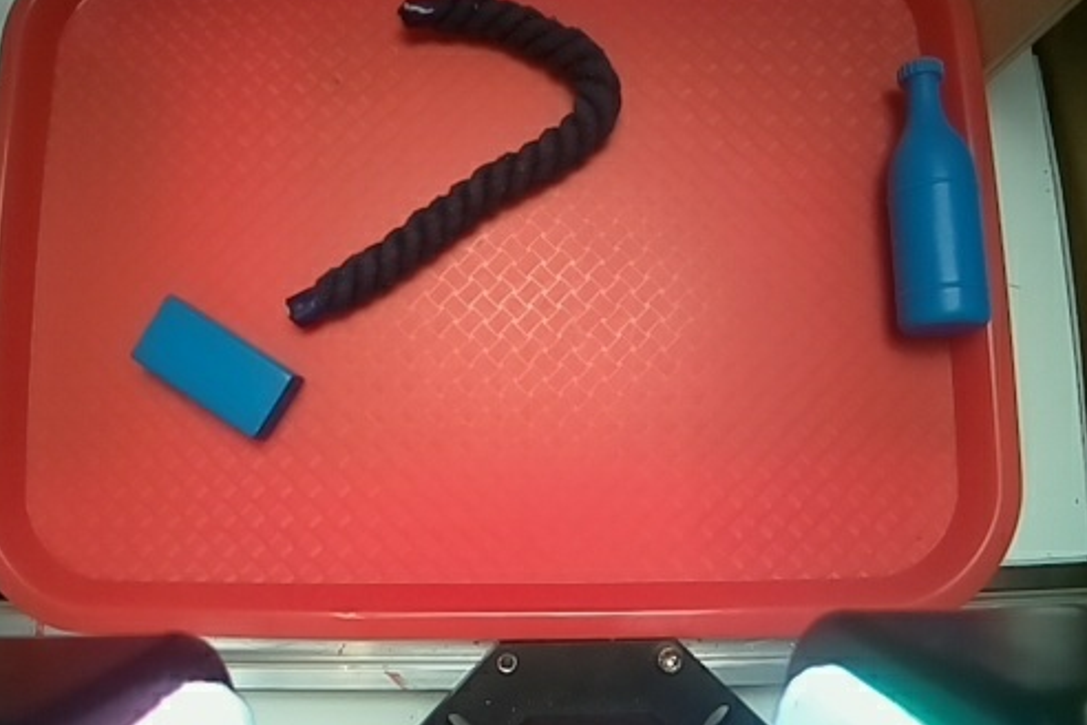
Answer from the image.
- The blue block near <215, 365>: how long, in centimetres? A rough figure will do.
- 7 centimetres.
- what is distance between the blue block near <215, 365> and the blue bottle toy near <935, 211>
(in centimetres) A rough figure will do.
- 30 centimetres.
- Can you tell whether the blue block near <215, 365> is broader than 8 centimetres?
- No.
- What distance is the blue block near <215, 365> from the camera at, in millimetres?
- 295 millimetres.
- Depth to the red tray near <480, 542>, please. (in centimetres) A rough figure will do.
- 30 centimetres.
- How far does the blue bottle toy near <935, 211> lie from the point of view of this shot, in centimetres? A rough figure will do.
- 28 centimetres.
